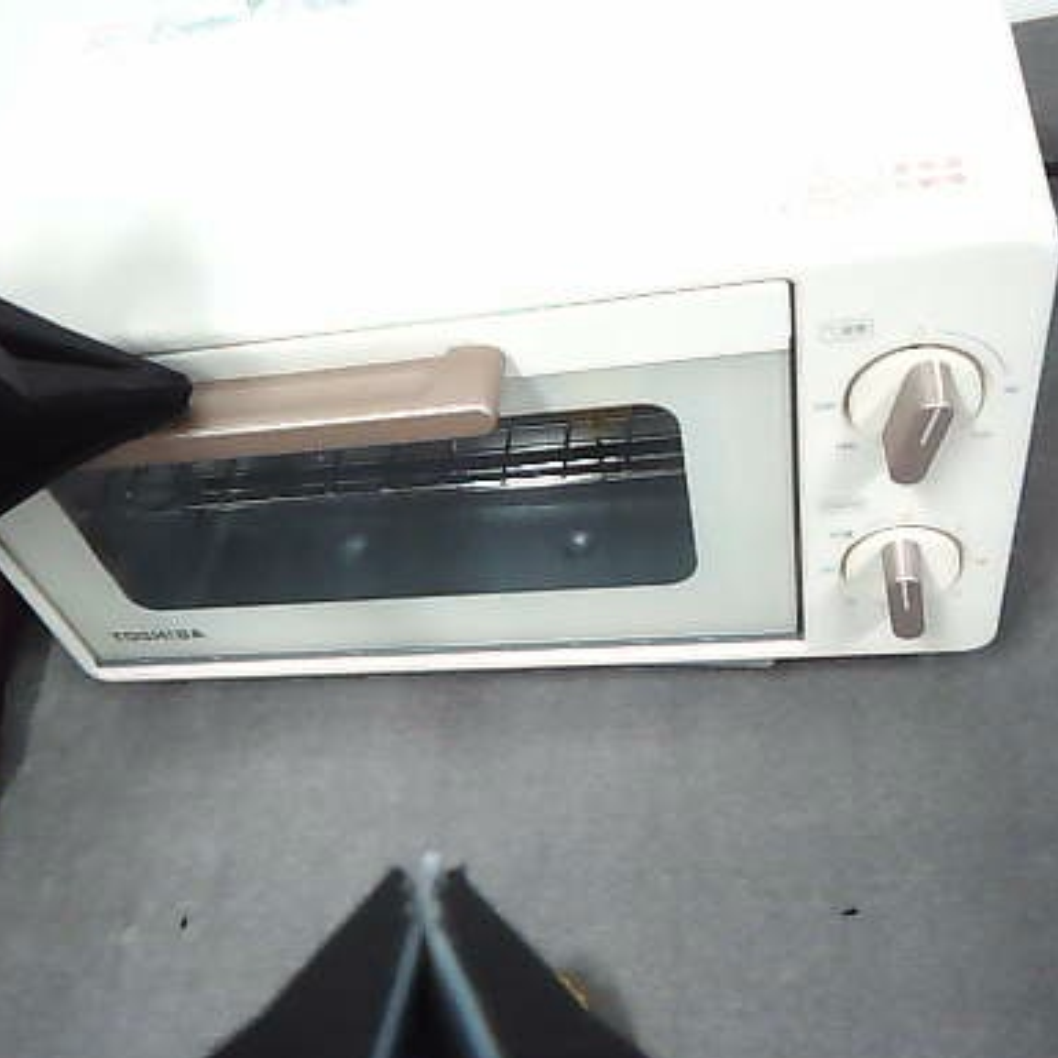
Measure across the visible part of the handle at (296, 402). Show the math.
True span ≈ 2.4 cm
Edge pixels: (293, 374), (302, 453)
Apparent span = √((302 - 293)² + (453 - 374)²) = 80 px
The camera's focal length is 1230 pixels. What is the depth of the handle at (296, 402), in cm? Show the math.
Depth = focal length · true span / apparent span = 1230 · 2.4 / 80 = 36.9 cm
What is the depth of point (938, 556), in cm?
40.2
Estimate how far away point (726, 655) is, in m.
0.464
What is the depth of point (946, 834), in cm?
43.4
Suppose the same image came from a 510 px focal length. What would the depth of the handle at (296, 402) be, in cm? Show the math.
Depth = focal length · true span / apparent span = 510 · 2.4 / 80 = 15.3 cm
